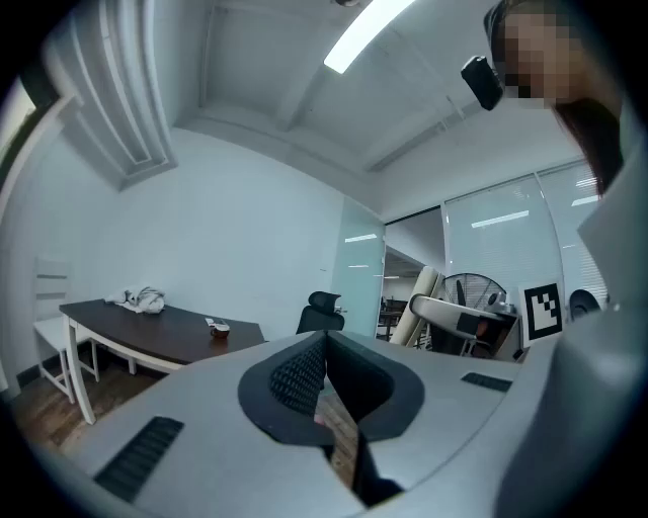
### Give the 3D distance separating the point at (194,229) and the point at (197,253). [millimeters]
252 millimeters

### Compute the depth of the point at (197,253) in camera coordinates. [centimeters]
123.4 centimeters

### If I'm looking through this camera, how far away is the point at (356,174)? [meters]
2.771 meters

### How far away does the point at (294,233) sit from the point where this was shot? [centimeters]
178.4 centimeters

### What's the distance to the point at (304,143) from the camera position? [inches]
88.0 inches

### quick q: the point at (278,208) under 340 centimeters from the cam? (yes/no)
yes

